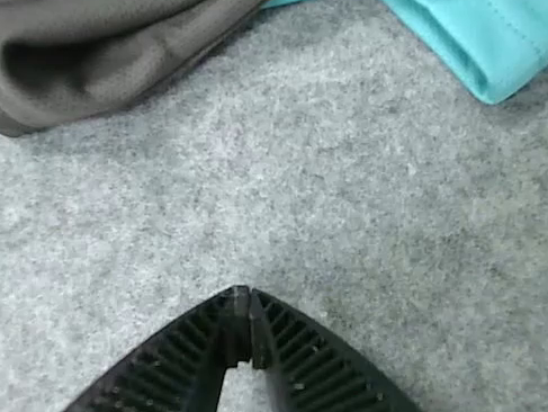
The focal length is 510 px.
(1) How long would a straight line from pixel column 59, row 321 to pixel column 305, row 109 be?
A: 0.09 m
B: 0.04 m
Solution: A
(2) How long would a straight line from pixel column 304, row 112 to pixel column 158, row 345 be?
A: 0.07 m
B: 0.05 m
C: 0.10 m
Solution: A
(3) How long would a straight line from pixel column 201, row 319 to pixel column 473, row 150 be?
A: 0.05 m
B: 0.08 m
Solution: B
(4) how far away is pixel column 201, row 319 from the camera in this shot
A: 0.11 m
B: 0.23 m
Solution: A
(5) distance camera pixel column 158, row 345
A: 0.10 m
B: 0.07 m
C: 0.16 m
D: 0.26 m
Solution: A
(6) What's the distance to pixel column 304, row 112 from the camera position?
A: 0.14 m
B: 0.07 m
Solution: A
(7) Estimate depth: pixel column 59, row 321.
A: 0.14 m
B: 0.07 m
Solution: A
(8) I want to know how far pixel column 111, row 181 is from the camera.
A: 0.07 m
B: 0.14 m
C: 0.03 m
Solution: B
